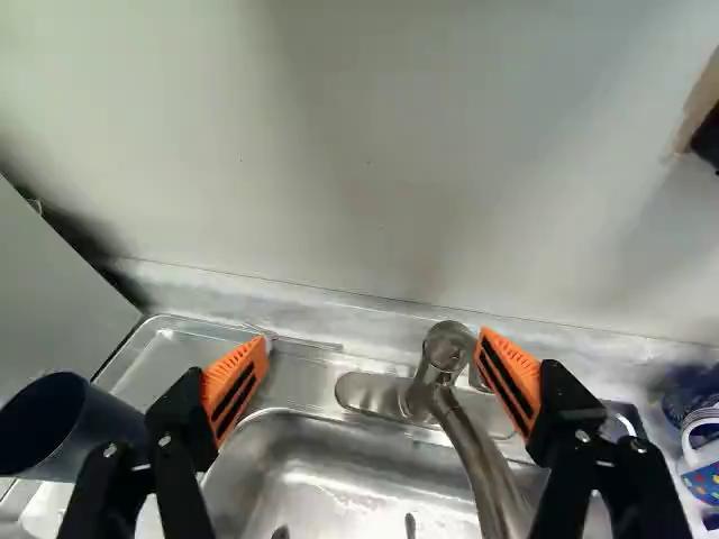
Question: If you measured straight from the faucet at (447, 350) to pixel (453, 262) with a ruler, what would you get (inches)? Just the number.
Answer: 4.6

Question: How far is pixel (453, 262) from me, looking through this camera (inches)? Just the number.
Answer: 12.7

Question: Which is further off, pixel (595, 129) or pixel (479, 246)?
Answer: pixel (479, 246)

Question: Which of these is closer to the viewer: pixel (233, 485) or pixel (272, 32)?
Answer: pixel (272, 32)

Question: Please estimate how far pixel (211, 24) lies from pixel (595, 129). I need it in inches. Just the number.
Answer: 11.7

